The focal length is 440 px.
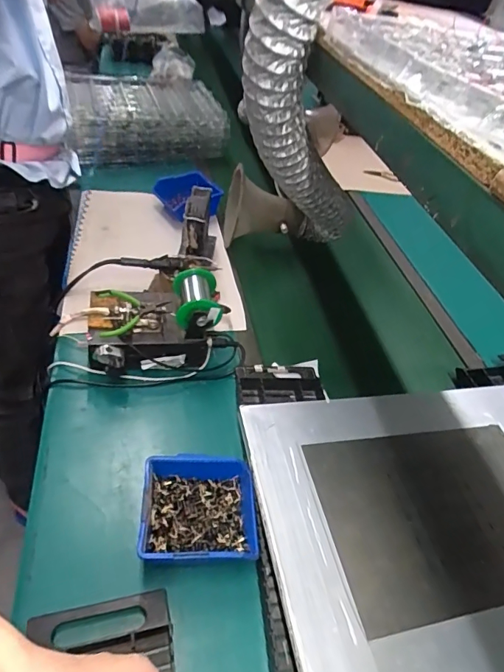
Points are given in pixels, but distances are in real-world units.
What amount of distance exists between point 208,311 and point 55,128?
1.543 feet

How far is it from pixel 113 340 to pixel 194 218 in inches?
13.03

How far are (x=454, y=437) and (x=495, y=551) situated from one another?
157 mm

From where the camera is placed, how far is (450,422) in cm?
66.8

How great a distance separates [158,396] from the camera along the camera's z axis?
0.683m

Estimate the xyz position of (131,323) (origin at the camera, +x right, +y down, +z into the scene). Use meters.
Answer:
(-0.178, -0.018, 0.652)

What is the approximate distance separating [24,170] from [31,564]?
25.33 inches

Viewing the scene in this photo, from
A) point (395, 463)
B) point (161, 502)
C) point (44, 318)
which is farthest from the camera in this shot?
point (44, 318)

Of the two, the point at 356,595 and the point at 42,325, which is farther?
the point at 42,325

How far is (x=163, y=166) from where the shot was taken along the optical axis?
1251mm

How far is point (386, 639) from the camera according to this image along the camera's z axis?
1.475ft

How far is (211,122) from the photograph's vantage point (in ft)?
4.170

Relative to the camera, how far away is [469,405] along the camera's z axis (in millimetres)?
701

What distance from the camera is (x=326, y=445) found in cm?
60.4

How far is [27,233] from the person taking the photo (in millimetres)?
833

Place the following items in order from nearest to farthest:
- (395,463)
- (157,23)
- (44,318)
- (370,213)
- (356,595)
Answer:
(356,595) < (395,463) < (44,318) < (157,23) < (370,213)

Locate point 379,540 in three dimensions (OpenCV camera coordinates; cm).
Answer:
(15.2, 24.5, 52.8)

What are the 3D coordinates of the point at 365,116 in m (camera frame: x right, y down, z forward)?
(0.109, -0.210, 0.421)

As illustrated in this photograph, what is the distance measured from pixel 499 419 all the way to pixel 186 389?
19.46 inches

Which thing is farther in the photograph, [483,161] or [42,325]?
[42,325]

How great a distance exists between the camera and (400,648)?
449mm

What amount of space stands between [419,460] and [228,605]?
1.015 ft

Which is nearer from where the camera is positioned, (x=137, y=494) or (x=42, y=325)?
(x=137, y=494)
